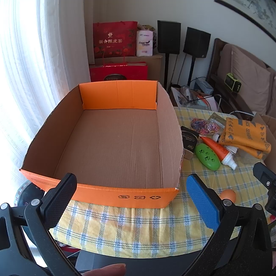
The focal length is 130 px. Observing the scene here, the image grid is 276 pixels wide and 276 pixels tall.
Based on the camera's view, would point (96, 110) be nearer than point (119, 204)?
No

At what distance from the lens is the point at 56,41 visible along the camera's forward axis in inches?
8.68

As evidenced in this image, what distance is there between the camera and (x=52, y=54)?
0.235 metres

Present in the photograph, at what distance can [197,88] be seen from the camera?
103.4 centimetres

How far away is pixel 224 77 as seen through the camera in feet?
2.698

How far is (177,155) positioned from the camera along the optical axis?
0.637ft

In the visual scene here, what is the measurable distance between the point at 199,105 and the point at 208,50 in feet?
2.208

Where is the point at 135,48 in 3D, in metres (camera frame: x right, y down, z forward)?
(-0.008, -0.480, 0.587)

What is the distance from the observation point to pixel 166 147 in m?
0.257

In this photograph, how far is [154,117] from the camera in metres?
0.373

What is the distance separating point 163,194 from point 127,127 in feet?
0.753

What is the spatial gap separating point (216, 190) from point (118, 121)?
304 mm

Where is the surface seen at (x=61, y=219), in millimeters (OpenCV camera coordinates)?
(-138, 152, 175)

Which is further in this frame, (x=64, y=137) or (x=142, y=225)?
(x=64, y=137)

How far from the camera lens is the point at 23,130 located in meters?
0.313

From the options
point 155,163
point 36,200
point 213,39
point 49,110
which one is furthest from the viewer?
point 213,39

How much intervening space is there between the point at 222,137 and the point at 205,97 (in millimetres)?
659

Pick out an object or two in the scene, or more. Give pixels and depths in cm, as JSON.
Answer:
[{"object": "box", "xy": [111, 146], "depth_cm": 29.9}]
